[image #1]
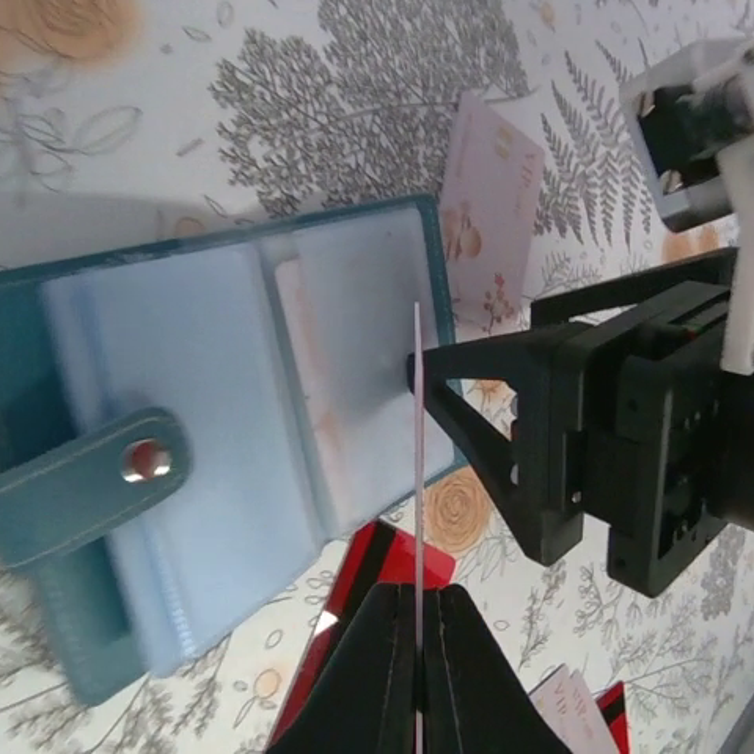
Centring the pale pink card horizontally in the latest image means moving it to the left.
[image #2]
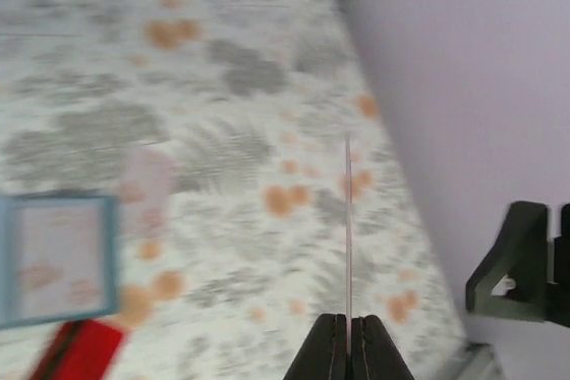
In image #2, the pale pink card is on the left.
